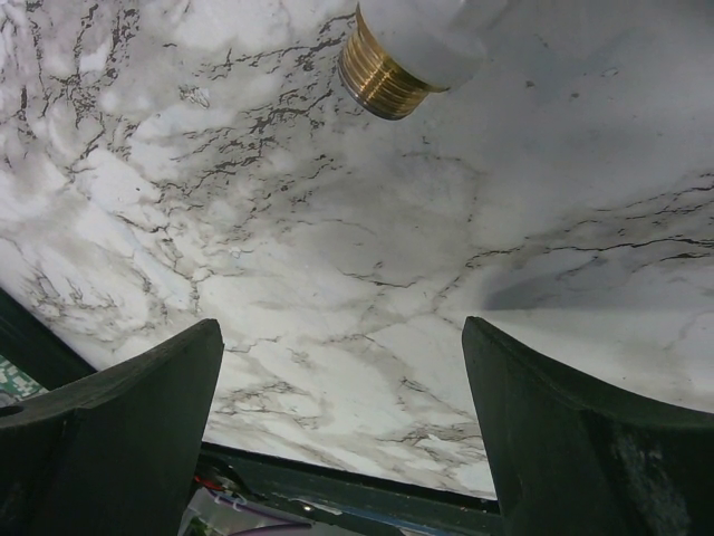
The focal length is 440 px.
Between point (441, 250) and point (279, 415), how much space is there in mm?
212

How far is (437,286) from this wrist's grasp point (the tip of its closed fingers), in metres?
0.037

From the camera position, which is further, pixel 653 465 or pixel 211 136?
pixel 211 136

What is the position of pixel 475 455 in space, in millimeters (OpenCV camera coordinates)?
(63, 100, 237)

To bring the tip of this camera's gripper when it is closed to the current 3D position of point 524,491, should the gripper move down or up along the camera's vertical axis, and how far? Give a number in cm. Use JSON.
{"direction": "down", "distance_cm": 2.9}

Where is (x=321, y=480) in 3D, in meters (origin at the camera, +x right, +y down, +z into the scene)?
(-0.034, 0.186, 0.385)

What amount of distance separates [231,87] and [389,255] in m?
0.073

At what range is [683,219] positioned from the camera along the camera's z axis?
0.107 meters

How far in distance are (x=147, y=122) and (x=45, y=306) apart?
25.1 cm

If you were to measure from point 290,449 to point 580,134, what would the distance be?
1.055ft

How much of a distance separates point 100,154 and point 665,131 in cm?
18.9

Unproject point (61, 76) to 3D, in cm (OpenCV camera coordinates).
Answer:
(-10.4, -6.8, 15.1)

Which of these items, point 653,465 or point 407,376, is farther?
point 407,376

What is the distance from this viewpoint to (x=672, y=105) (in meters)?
0.091

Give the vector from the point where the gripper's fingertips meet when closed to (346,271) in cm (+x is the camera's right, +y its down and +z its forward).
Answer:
(0.1, -1.9, 2.0)

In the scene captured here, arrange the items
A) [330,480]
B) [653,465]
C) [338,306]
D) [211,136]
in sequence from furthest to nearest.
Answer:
[330,480]
[338,306]
[211,136]
[653,465]

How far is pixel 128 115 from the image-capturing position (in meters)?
0.152

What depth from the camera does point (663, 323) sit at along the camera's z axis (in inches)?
5.16

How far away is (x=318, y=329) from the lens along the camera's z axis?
20.5cm

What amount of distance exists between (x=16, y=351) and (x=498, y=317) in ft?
1.207

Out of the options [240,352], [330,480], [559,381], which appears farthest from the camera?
[330,480]

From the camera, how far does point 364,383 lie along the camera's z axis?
0.740ft

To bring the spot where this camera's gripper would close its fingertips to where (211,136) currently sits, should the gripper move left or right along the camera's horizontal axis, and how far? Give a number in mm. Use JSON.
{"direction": "left", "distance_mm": 43}

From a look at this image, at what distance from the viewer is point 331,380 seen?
0.777 feet

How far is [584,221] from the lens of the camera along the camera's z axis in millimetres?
117

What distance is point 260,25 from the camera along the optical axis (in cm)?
11.2

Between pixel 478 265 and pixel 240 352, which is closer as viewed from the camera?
pixel 478 265
